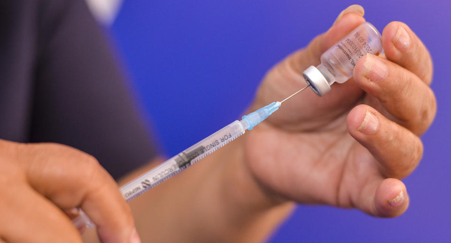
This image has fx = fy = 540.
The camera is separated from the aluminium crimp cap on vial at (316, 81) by 22.2 cm.
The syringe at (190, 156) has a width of 0.6 cm.
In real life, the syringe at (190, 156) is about 11.5 cm long.
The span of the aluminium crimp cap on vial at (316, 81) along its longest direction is 1.3 cm.
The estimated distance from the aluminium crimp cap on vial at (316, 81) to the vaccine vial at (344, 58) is 1.5 cm.
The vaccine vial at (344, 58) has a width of 1.3 cm.
